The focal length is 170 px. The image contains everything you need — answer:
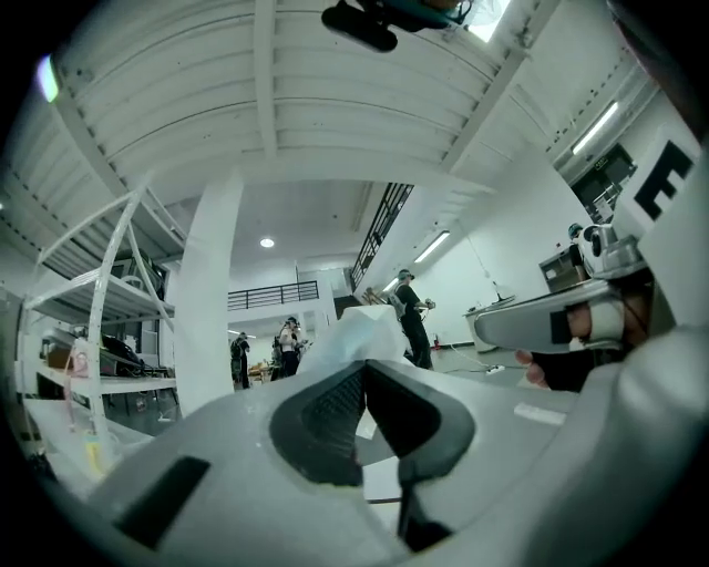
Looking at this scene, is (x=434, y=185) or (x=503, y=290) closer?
(x=434, y=185)

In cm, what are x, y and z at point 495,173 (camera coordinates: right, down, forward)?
(228.8, -182.0, 208.0)

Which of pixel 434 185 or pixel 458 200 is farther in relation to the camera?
pixel 458 200

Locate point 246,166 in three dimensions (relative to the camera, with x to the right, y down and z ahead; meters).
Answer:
(-1.052, -1.041, 1.173)

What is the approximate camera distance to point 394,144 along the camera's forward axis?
1.577 metres

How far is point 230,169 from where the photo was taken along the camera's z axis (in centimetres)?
111.8

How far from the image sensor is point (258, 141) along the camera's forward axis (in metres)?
1.039

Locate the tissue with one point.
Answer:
[357, 336]

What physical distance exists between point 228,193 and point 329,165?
96.3cm

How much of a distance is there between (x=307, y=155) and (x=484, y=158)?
2.587 meters

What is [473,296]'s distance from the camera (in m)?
3.052

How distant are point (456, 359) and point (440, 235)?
8.411ft

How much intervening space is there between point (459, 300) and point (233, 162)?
172.98 inches

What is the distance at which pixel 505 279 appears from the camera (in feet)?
7.741

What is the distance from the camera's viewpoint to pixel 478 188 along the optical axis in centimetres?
219.6

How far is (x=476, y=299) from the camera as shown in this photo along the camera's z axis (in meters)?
2.992

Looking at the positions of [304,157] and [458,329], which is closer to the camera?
[304,157]

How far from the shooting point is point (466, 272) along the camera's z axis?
3.148m
